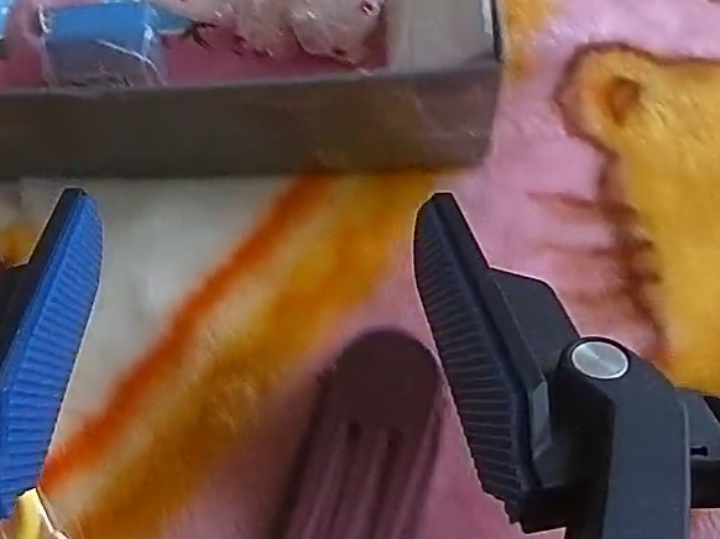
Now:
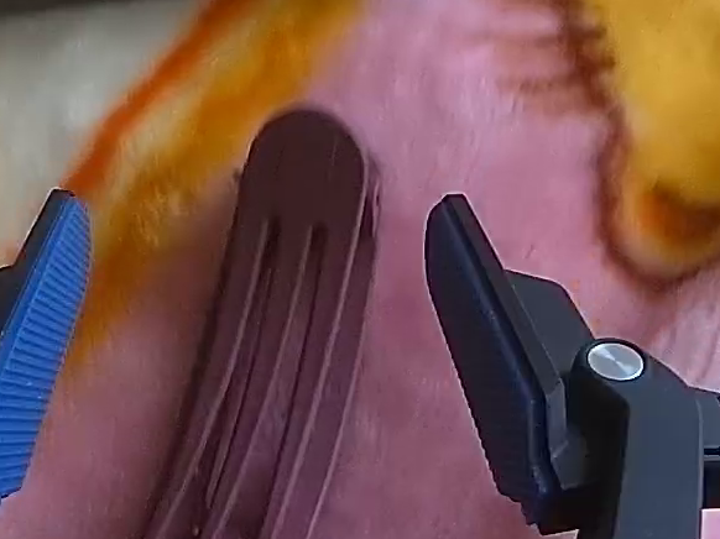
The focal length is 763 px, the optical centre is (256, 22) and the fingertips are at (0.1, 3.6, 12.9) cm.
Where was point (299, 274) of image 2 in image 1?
[371, 474]
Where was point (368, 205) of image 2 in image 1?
[437, 412]
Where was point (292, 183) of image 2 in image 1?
[369, 393]
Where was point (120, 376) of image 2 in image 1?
out of view
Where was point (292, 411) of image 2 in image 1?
out of view
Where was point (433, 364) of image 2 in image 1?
out of view
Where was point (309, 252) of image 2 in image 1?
[382, 456]
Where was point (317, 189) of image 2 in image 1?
[393, 400]
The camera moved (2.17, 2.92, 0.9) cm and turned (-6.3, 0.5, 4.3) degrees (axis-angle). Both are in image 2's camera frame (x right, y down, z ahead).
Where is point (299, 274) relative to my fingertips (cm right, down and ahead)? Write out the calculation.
In image 1: (371, 474)
Lens distortion: too large to triangulate
Depth ≈ 14.3 cm
Right of the camera ≈ 0.9 cm
Down from the camera ≈ 4.9 cm
Offset = (right, down, depth) - fingertips = (0.9, 4.9, 14.3) - (0.1, 3.6, 12.9) = (0.8, 1.3, 1.4) cm
Between the fingers? maybe
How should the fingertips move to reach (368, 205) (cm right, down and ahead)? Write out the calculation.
In image 1: (437, 412)
Lens distortion: too large to triangulate
Depth ≈ 14.8 cm
Right of the camera ≈ 2.2 cm
Down from the camera ≈ 3.7 cm
Offset = (right, down, depth) - fingertips = (2.2, 3.7, 14.8) - (0.1, 3.6, 12.9) = (2.1, 0.1, 1.9) cm
Between the fingers? no
